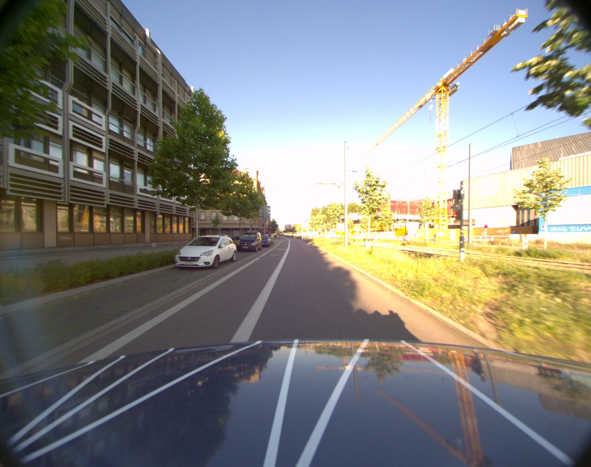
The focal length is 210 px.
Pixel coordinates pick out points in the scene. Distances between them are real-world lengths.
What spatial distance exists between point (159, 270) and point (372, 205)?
40.1 feet

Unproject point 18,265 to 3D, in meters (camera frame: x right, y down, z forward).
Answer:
(-12.31, 1.33, 9.18)

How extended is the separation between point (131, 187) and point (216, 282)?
17.2 metres

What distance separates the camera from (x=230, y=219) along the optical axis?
5538cm

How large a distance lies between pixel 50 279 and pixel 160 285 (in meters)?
2.41

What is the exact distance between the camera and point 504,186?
5296 cm

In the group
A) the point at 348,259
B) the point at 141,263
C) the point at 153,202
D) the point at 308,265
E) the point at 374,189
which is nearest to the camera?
the point at 141,263

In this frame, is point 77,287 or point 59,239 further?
point 59,239

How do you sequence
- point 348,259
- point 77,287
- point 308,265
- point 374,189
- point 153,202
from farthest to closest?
point 153,202 > point 374,189 > point 348,259 > point 308,265 > point 77,287

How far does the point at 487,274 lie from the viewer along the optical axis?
22.3 feet

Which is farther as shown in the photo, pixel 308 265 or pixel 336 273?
pixel 308 265

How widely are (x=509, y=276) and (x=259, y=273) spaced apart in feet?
27.1

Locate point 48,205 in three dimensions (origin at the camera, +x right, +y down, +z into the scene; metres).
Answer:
(-14.83, -1.78, 12.38)

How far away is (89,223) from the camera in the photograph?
48.8ft

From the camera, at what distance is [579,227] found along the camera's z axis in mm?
30623

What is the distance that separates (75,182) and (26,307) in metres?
12.4

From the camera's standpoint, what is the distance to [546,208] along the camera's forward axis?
45.0 feet

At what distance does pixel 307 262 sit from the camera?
39.8 ft

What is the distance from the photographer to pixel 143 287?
6.57 m

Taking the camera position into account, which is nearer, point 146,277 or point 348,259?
point 146,277

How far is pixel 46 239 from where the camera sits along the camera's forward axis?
12.3 m

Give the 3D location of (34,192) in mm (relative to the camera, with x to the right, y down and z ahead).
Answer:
(-14836, -2425, 11739)

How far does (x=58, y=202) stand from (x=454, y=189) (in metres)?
85.0
